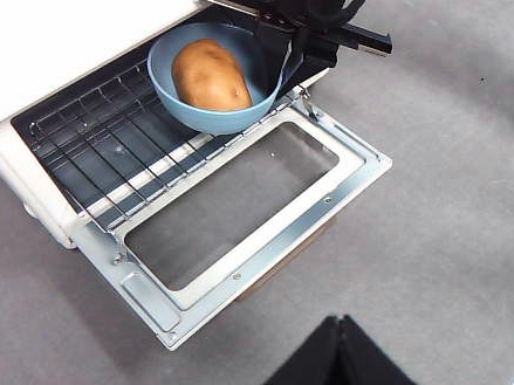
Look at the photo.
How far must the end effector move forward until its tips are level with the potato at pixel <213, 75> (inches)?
~16.3 in.
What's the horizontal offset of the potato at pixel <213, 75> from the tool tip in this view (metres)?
Left by 0.118 m.
